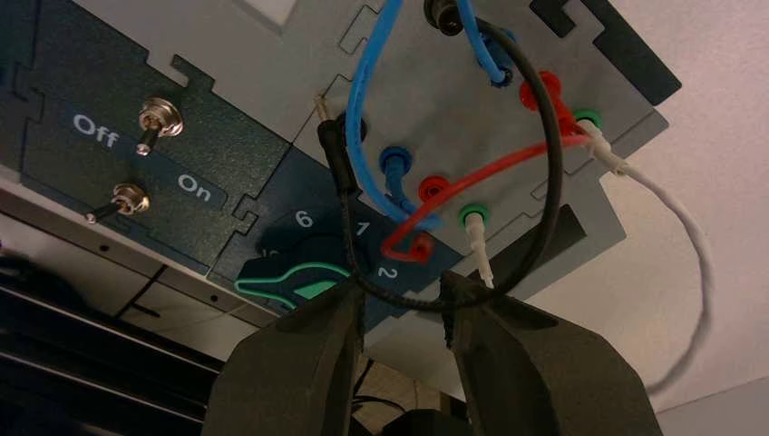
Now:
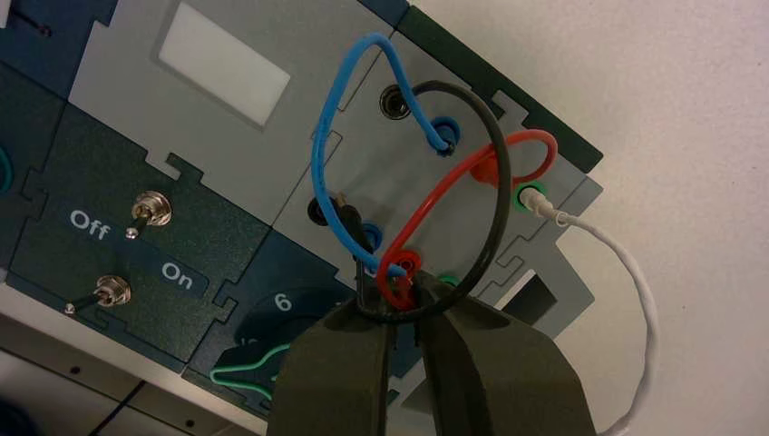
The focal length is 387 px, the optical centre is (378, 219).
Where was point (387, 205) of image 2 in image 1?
[421, 129]
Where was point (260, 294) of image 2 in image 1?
[281, 210]
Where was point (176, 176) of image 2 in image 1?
[184, 82]
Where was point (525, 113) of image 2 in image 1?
[600, 29]
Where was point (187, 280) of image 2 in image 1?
[205, 192]
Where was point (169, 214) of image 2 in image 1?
[180, 125]
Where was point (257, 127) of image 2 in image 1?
[275, 29]
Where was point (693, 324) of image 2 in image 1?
[710, 251]
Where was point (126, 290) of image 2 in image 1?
[144, 199]
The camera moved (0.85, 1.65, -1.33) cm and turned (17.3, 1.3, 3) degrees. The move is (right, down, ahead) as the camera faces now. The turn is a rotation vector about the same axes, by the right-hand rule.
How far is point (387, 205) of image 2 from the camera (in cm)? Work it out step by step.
Same point in image 1: (421, 129)
Lens distortion: small
With the camera's turn undone = (421, 129) rotated by (-17.3, -1.3, -3) degrees = (410, 246)
Parallax in y = 246 - 205 = 41 px
Pixels from centre = 246 - 219 = 27 px
Depth = (focal length · move down - pixels from centre · move ahead) / parallax = (387 · 1.65 - 27 · (-1.33)) / 41 = (638.55 - (-35.91)) / 41 = 674.46 / 41 = 16.5 cm
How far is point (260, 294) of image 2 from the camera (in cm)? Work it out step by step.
Same point in image 1: (281, 210)
Lens distortion: small
With the camera's turn undone = (281, 210) rotated by (-17.3, -1.3, -3) degrees = (270, 336)
Parallax in y = 336 - 294 = 42 px
Pixels from centre = 336 - 219 = 117 px
Depth = (focal length · move down - pixels from centre · move ahead) / parallax = (387 · 1.65 - 117 · (-1.33)) / 42 = (638.55 - (-155.61)) / 42 = 794.16 / 42 = 18.9 cm
